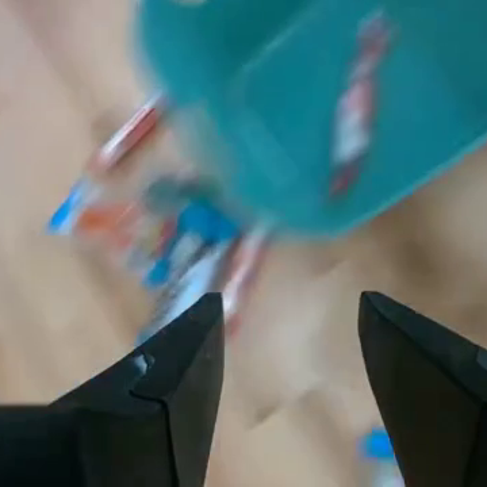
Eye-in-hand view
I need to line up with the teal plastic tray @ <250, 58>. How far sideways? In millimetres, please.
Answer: left by 18 millimetres
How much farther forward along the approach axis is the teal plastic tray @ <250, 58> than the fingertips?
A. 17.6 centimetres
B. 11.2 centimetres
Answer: A.
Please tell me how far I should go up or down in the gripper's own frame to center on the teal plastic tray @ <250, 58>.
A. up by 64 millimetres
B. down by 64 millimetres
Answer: A.
